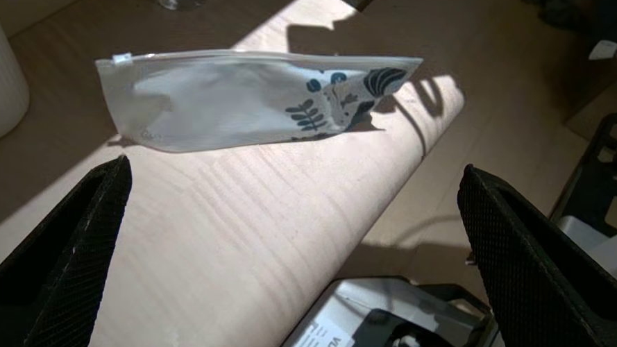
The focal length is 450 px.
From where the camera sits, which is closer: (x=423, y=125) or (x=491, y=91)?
(x=423, y=125)

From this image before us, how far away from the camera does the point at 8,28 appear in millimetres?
379

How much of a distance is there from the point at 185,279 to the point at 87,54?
23.4cm

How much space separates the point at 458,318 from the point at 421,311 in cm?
7.5

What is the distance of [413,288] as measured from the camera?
36.24 inches

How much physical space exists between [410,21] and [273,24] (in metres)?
1.337

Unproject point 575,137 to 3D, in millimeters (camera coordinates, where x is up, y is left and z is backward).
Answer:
(118, -872, -1587)

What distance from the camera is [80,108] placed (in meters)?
0.368

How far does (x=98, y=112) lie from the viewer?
370 millimetres

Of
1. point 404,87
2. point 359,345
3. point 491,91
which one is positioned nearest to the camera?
point 404,87

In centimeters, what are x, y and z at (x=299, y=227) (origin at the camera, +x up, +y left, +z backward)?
(-4.3, 0.8, -35.8)

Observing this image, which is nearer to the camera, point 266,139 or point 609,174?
point 266,139

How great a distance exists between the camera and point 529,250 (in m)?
0.093

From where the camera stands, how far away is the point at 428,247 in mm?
1263

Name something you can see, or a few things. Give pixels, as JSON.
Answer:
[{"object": "bag", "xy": [231, 101]}]

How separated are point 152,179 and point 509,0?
1.890 metres

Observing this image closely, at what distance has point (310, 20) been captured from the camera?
1.551 feet

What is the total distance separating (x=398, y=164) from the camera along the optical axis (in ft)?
1.354
